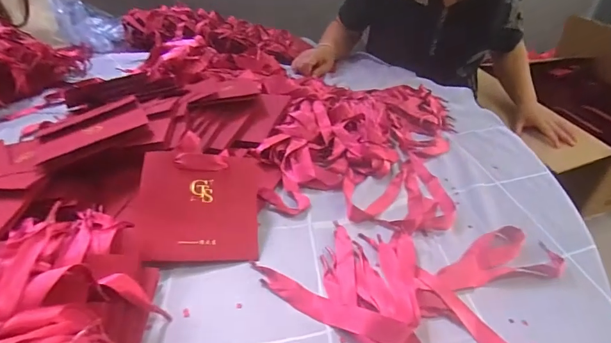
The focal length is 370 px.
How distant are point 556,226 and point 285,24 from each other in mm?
1243

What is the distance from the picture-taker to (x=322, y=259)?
0.434 meters

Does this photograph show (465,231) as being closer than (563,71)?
Yes

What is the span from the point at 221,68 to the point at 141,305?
60.2 centimetres

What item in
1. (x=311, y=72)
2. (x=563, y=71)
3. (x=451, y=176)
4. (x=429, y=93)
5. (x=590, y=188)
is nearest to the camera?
(x=451, y=176)

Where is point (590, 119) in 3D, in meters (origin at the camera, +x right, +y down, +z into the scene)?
(0.892, -0.163, 1.147)

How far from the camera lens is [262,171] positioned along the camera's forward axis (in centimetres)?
55.6

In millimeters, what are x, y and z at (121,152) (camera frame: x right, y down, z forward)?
(-246, -25, 490)

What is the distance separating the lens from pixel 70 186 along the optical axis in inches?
18.16

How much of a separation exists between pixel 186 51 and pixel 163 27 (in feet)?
1.259

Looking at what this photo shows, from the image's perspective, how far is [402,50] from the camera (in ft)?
3.556

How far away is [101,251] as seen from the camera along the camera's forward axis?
0.354 metres

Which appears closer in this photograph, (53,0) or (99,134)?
(99,134)

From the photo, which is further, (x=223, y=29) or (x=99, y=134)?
(x=223, y=29)

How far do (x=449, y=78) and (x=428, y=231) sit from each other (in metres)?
0.718

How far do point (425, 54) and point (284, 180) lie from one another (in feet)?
2.283

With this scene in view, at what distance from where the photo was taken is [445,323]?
375 mm

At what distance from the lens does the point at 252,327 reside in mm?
360

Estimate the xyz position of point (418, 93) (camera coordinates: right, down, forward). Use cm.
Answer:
(25.9, -18.0, 84.1)

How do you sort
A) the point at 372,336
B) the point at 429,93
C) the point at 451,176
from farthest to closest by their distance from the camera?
the point at 429,93 > the point at 451,176 > the point at 372,336

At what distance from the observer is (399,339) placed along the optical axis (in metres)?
0.341

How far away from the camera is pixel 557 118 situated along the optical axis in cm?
108.2

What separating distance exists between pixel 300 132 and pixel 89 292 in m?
0.389
